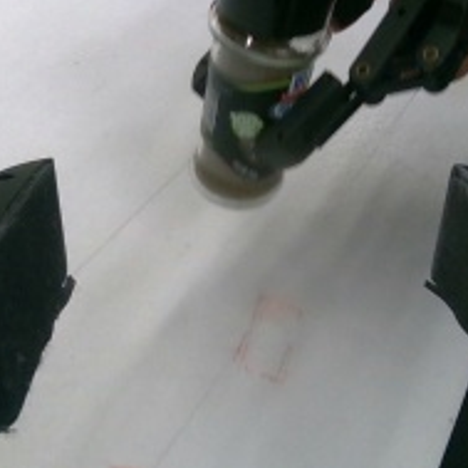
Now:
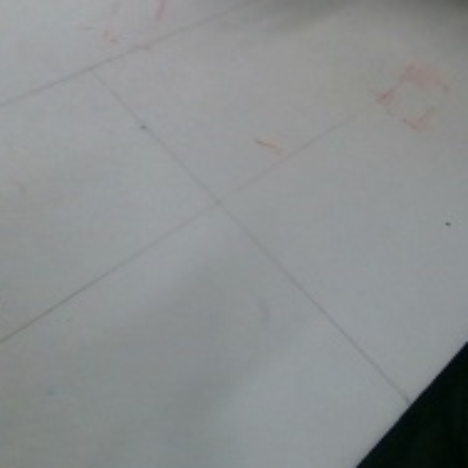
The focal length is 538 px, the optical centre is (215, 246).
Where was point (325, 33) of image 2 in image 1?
[167, 284]
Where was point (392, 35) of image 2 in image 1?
[236, 262]
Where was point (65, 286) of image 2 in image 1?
out of view
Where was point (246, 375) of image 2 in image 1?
out of view
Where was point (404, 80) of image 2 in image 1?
[256, 318]
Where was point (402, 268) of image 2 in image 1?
out of view
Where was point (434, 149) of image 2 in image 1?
[298, 402]
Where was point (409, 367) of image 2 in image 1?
out of view
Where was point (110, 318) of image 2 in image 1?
out of view
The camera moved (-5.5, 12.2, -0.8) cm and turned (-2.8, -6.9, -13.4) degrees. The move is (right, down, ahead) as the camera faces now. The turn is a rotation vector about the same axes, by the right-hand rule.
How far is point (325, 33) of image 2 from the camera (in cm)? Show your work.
Match in image 1: (167, 284)
Lens distortion: small
With the camera's turn undone = (167, 284) rotated by (2.8, 6.9, 13.4) degrees = (227, 253)
Disparity in y = 253 − 33 = 220 px
Pixels from centre = 253 − 246 = 7 px
Depth = (focal length × move down − pixels from centre × move ahead) ÷ disparity = (538 × 12.2 − 7 × (-0.8)) ÷ 220 = (6563.6 − (-5.6)) ÷ 220 = 6569.2 ÷ 220 = 29.9 cm
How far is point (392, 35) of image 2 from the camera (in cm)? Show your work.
Match in image 1: (236, 262)
Lens distortion: small
With the camera's turn undone = (236, 262) rotated by (2.8, 6.9, 13.4) degrees = (300, 248)
Disparity in y = 248 − 35 = 213 px
Pixels from centre = 248 − 246 = 2 px
Depth = (focal length × move down − pixels from centre × move ahead) ÷ disparity = (538 × 12.2 − 2 × (-0.8)) ÷ 213 = (6563.6 − (-1.6)) ÷ 213 = 6565.2 ÷ 213 = 30.8 cm
